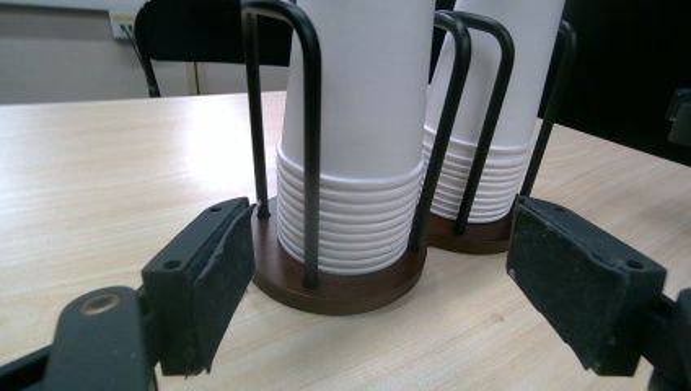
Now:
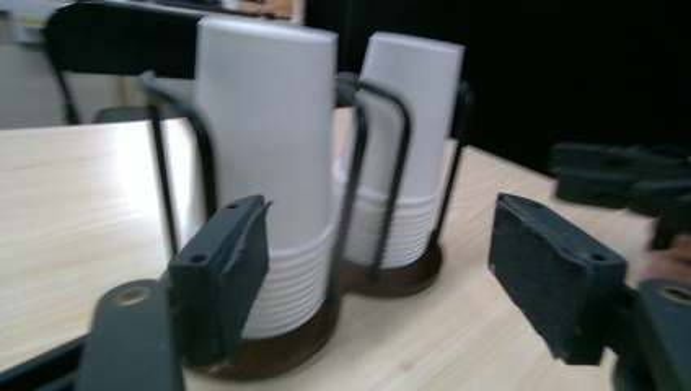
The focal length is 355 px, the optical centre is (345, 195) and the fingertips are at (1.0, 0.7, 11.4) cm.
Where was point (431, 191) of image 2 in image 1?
[525, 140]
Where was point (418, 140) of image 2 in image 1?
[514, 80]
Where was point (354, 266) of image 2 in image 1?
[438, 218]
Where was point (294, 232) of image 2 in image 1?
[384, 162]
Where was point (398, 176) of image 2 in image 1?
[495, 116]
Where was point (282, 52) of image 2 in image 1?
out of view
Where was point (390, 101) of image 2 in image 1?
[490, 31]
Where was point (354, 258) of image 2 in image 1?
[439, 209]
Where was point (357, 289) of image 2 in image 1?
[437, 243]
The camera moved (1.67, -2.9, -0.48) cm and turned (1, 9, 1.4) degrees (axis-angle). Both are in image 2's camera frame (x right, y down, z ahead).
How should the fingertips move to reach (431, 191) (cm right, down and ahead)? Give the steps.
In image 1: (525, 140)
Lens distortion: small
Without the rotation = (525, 140) rotated by (-1, -9, -1.4) degrees = (458, 146)
Disparity in y = 146 - 191 = -45 px
Pixels from centre = 146 - 195 = -49 px
Depth = (focal length * move down - pixels from centre * move ahead) / disparity = (355 * (-2.9) - (-49) * (-0.48)) / (-45) = (-1029.5 - 23.52) / (-45) = -1053.02 / (-45) = 23.4 cm
Right of the camera = (x - centre x) * depth / focal length = (431 - 345) * 23.4 / 355 = 5.7 cm
Down from the camera = (y - centre y) * depth / focal length = (191 - 195) * 23.4 / 355 = -0.3 cm
Offset = (right, down, depth) - fingertips = (5.7, -0.3, 23.4) - (1.0, 0.7, 11.4) = (4.7, -1.0, 12.0) cm
If I closed now, would that point be between the fingertips? no
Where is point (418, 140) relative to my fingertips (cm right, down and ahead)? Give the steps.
In image 1: (514, 80)
Lens distortion: small
Without the rotation = (514, 80) rotated by (-1, -9, -1.4) degrees = (447, 90)
Disparity in y = 90 - 140 = -50 px
Pixels from centre = 90 - 195 = -105 px
Depth = (focal length * move down - pixels from centre * move ahead) / disparity = (355 * (-2.9) - (-105) * (-0.48)) / (-50) = (-1029.5 - 50.4) / (-50) = -1079.9 / (-50) = 21.6 cm
Right of the camera = (x - centre x) * depth / focal length = (418 - 345) * 21.6 / 355 = 4.4 cm
Down from the camera = (y - centre y) * depth / focal length = (140 - 195) * 21.6 / 355 = -3.3 cm
Offset = (right, down, depth) - fingertips = (4.4, -3.3, 21.6) - (1.0, 0.7, 11.4) = (3.4, -4.0, 10.2) cm
If I closed now, would that point be between the fingertips? no
